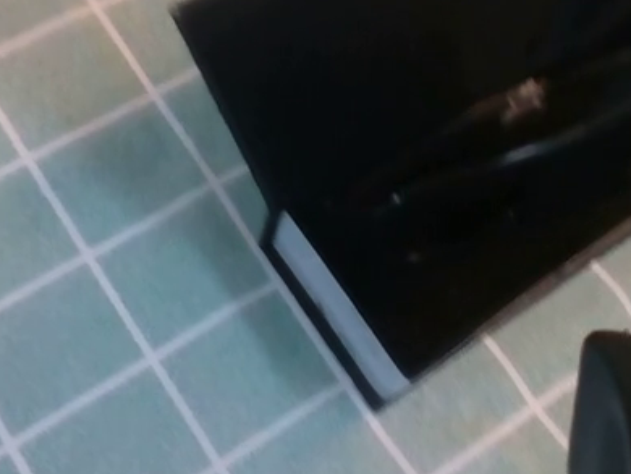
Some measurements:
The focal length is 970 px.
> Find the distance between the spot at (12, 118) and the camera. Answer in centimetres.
32.7 cm
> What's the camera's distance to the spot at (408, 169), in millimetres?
282 mm
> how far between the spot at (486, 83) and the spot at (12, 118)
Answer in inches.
6.2 in
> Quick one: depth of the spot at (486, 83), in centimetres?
28.8 cm
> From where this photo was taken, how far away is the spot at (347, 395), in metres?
0.309 m
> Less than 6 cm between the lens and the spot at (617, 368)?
no
